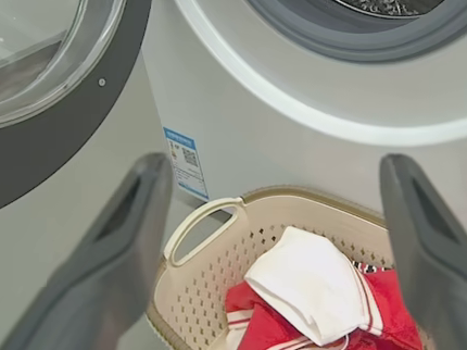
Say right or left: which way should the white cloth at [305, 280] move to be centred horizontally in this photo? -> left
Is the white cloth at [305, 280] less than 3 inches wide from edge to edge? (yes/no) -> no
